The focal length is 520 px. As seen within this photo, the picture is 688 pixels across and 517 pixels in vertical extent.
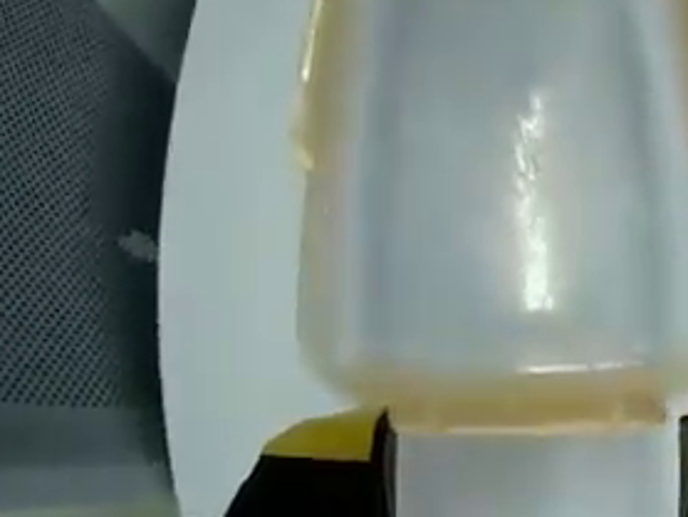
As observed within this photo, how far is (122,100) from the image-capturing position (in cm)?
25.6

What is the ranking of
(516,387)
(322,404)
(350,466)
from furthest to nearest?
(322,404) > (516,387) > (350,466)

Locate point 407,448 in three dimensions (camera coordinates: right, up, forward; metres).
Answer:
(0.019, -0.070, 0.184)

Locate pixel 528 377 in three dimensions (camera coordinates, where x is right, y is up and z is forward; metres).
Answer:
(0.062, -0.043, 0.173)

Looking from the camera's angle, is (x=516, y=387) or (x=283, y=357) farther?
(x=283, y=357)

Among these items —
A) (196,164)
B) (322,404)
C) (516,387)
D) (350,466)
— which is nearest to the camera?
(350,466)

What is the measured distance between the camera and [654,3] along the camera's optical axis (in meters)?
0.178

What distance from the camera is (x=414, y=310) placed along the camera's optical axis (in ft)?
0.626

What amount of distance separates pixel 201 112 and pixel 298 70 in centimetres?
5.3

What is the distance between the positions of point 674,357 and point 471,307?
0.249 ft

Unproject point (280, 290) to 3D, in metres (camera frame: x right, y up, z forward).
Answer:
(-0.026, -0.013, 0.210)

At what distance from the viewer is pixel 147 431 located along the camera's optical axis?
0.226 metres

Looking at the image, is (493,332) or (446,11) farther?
(446,11)

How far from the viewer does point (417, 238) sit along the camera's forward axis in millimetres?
195

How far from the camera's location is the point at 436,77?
0.204 meters

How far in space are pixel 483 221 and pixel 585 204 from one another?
38 mm

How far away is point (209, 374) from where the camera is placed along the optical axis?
0.216 metres

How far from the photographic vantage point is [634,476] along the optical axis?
0.508 ft

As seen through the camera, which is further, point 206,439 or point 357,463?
point 206,439

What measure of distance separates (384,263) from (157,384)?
0.135 metres

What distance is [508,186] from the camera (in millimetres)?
186

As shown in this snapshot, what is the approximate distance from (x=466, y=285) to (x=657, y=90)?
110 millimetres

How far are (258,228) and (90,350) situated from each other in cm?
10.5
